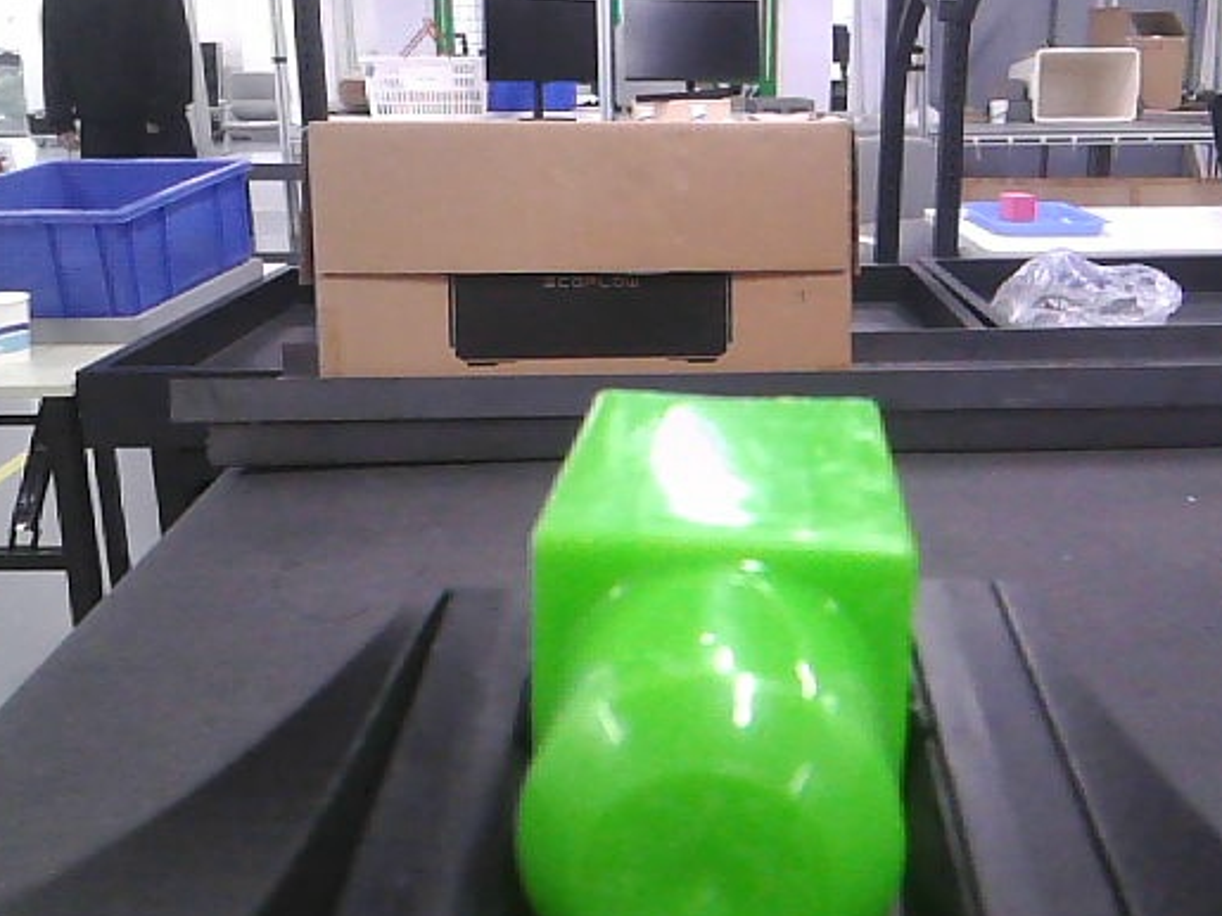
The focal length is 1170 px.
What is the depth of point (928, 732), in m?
0.089
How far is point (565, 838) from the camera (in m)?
0.081
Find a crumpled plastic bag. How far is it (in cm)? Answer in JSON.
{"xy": [1080, 288], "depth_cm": 176.1}
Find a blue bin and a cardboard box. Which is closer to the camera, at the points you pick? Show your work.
Blue bin: pixel (110, 229), depth ≈ 150.2 cm
Cardboard box: pixel (580, 243), depth ≈ 99.1 cm
Compare the depths: 99.1 < 150.2
Closer to the camera: cardboard box
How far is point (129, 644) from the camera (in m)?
0.729
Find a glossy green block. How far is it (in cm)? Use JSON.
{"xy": [720, 509], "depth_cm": 9.7}
